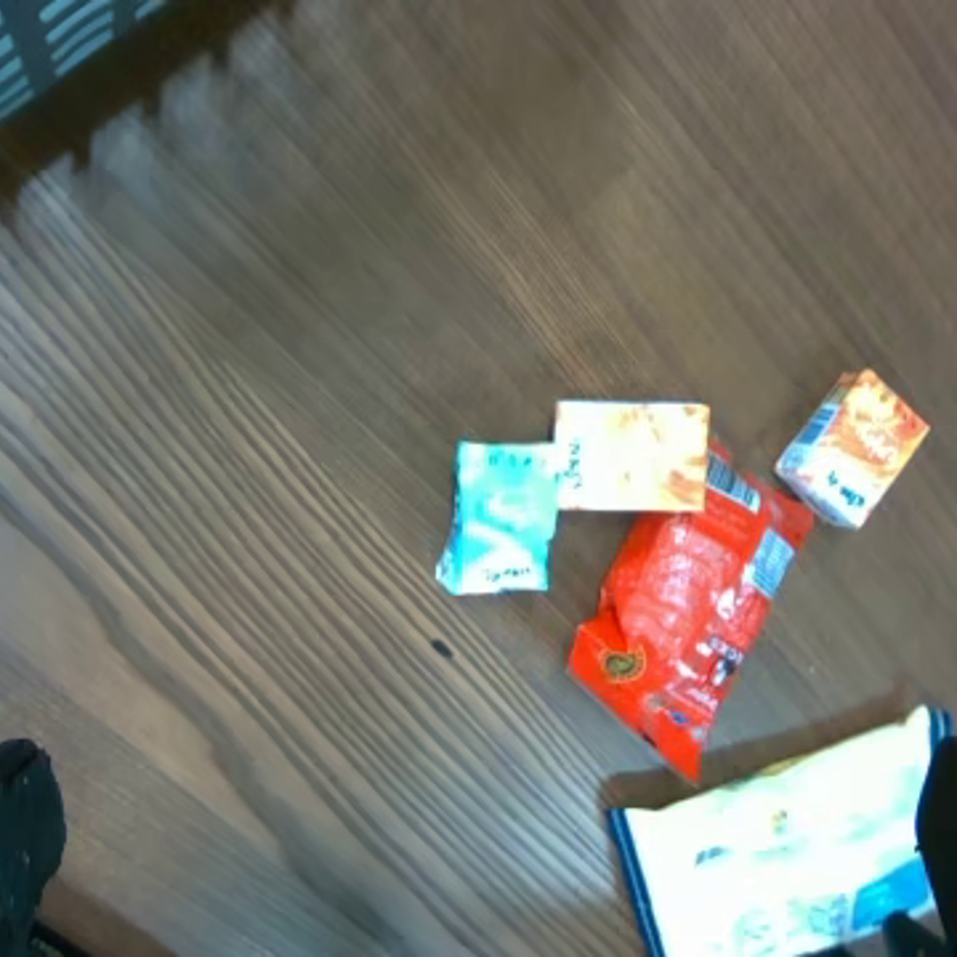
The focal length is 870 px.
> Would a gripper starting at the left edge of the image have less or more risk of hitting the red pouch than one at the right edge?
less
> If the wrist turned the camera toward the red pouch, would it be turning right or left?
right
